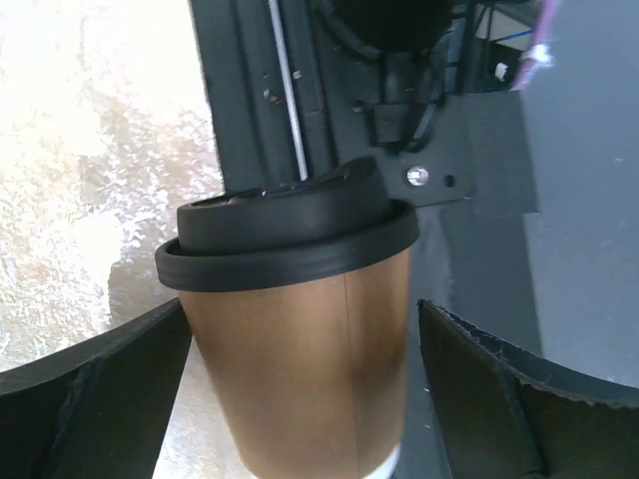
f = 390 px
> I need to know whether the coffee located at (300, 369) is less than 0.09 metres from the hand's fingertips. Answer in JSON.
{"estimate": true}
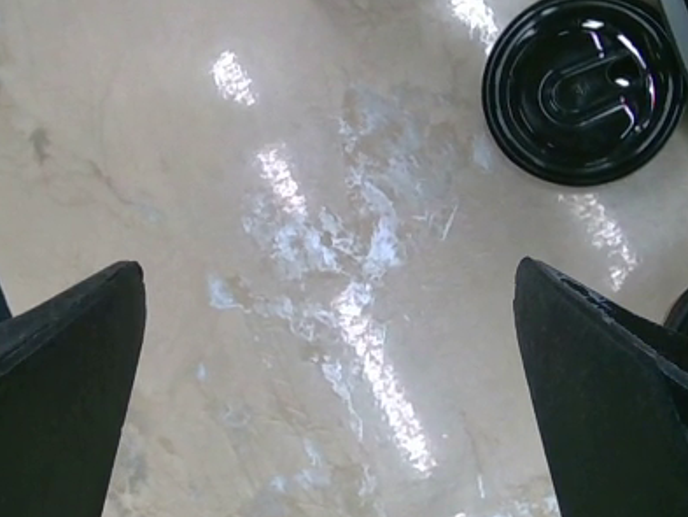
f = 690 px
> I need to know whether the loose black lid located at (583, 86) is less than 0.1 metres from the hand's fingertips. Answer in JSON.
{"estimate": false}
